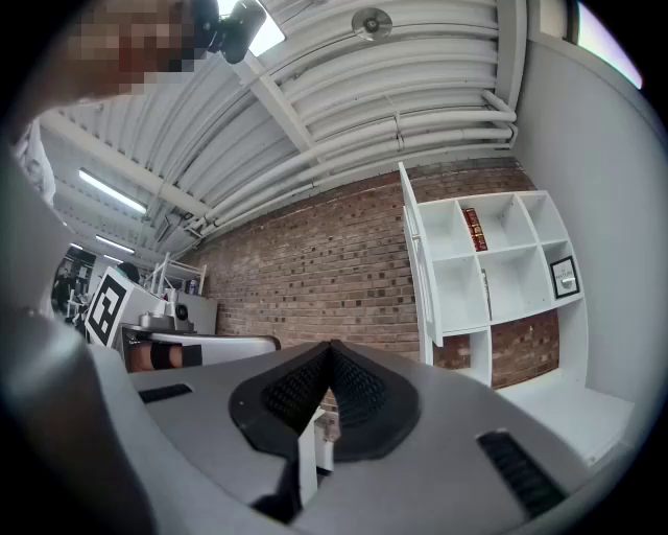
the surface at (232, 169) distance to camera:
1526mm
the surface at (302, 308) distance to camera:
1226mm
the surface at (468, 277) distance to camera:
670mm
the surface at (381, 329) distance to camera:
947mm
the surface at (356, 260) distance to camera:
1155mm
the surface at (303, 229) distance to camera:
1469mm
